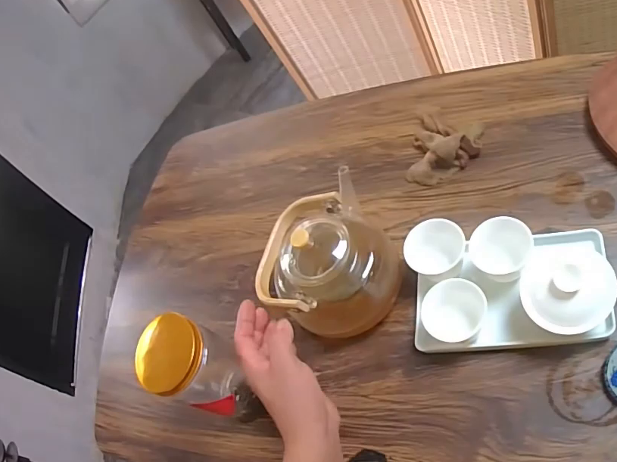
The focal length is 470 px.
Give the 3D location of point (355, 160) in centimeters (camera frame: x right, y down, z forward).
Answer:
(6.6, -10.1, 65.7)

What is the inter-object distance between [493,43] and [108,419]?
1.229m

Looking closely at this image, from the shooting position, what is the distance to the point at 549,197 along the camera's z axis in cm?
48.9

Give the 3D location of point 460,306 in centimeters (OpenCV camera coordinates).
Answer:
(14.4, 7.2, 42.3)

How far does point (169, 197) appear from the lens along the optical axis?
820mm

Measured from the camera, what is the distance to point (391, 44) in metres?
1.436

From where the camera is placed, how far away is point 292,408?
0.379 metres

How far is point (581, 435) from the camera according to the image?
0.351m

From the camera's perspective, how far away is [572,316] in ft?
1.184

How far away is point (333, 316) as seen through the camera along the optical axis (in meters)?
0.482

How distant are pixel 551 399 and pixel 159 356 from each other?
1.250ft

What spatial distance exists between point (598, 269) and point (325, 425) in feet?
0.936

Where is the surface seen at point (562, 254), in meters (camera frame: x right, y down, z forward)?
(0.233, 0.021, 0.386)

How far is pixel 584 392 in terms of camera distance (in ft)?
1.213

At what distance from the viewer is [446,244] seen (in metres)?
0.466

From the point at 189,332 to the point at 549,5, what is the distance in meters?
0.952
